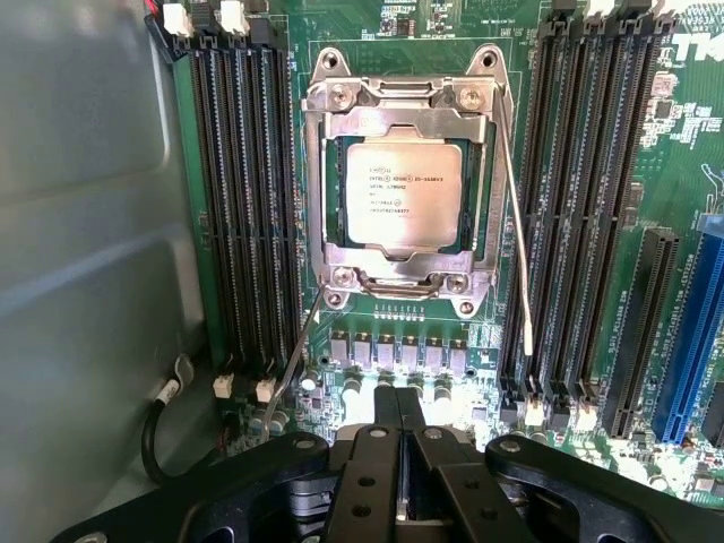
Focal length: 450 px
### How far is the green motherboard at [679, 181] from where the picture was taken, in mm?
About 159 millimeters.

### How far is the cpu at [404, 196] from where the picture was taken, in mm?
About 168 millimeters.

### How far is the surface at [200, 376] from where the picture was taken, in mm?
About 214 millimeters.

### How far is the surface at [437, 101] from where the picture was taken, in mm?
About 160 millimeters.

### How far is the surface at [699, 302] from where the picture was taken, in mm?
About 166 millimeters.

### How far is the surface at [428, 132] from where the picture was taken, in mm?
About 160 millimeters.

